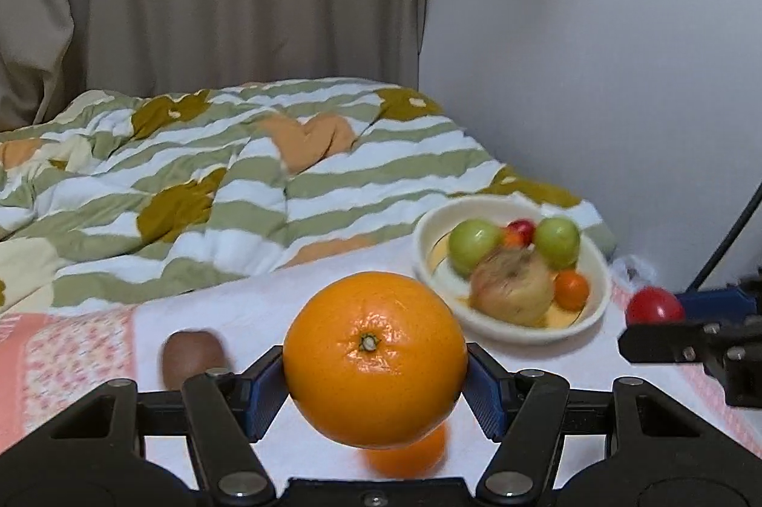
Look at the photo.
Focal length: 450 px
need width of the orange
5.2 centimetres, roughly.
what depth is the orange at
Close to 11.8 centimetres.
